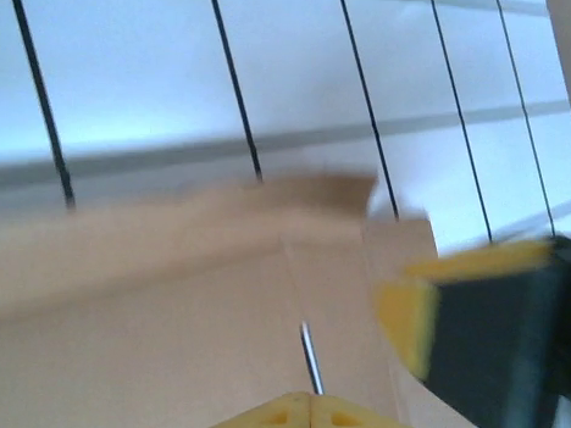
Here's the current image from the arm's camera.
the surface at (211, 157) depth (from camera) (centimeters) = 25.8
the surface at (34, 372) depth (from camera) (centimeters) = 19.6
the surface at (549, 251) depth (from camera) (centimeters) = 15.7
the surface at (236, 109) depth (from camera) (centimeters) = 27.2
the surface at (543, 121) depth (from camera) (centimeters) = 46.1
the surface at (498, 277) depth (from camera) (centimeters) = 14.3
